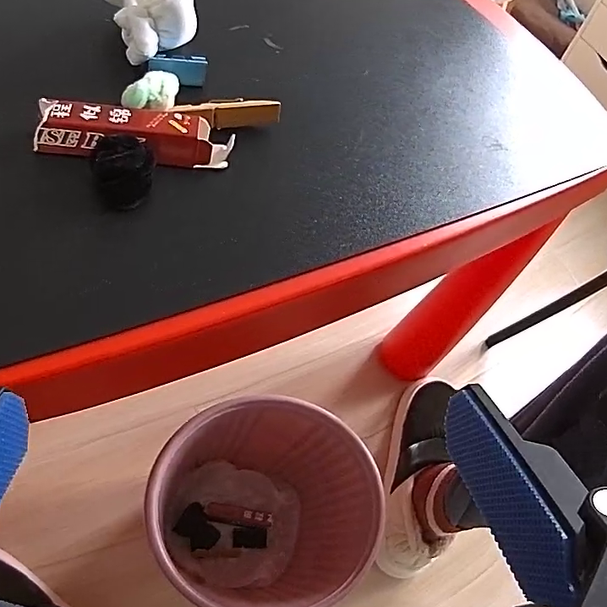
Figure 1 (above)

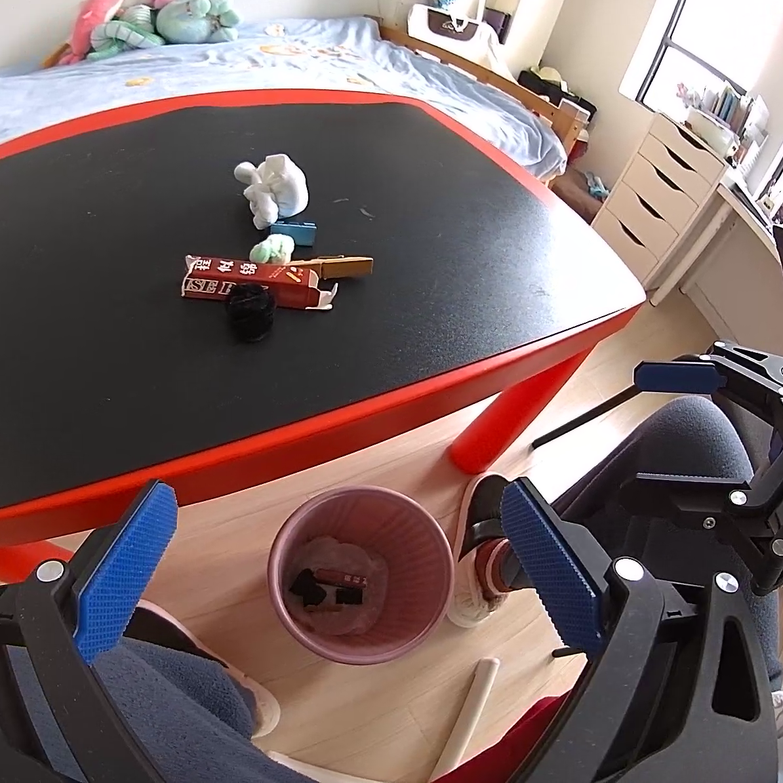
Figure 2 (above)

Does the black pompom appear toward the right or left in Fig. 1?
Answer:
left
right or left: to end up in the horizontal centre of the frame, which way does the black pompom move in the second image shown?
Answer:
right
